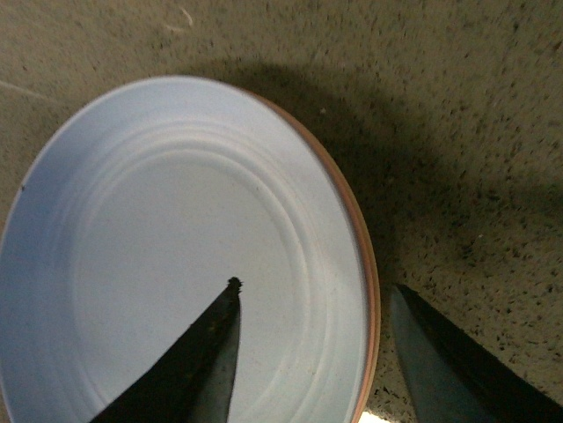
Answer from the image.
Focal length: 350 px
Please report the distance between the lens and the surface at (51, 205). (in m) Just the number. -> 0.211
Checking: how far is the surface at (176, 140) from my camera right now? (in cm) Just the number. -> 19.5
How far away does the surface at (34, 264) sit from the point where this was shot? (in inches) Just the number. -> 8.4
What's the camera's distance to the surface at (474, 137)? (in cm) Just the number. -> 14.9
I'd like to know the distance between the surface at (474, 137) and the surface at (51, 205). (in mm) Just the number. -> 233
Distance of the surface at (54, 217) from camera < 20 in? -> yes
